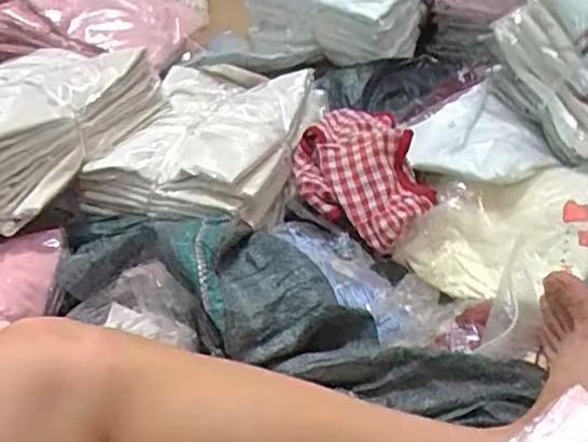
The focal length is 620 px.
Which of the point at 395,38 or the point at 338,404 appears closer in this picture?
the point at 338,404

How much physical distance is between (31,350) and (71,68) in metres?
0.481

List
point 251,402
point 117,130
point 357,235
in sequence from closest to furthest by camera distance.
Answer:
point 251,402
point 357,235
point 117,130

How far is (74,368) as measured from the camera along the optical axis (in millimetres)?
423

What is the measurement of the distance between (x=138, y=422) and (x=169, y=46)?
2.645 feet

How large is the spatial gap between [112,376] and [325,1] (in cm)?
71.7

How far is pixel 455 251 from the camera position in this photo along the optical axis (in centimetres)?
74.6

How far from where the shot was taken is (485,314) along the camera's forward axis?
0.627 m

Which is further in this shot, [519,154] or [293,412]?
[519,154]

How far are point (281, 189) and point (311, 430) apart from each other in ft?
1.192

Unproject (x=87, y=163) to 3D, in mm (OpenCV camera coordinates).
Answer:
(-249, -70, 750)

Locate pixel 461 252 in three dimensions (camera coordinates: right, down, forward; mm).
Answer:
(202, 38, 750)

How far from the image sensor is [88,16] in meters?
1.018

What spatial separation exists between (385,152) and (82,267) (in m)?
0.356

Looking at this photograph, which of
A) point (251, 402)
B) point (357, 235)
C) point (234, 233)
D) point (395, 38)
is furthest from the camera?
point (395, 38)

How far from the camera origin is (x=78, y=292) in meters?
0.612

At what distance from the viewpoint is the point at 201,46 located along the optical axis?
1.189 metres

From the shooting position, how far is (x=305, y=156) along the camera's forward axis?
78.3cm

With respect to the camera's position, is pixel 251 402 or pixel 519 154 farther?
pixel 519 154

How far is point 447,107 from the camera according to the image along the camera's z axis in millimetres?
857

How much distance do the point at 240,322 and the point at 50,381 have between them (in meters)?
0.158

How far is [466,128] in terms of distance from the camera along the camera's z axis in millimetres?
811

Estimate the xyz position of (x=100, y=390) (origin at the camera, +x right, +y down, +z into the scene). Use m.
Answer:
(-0.132, 0.116, 0.424)
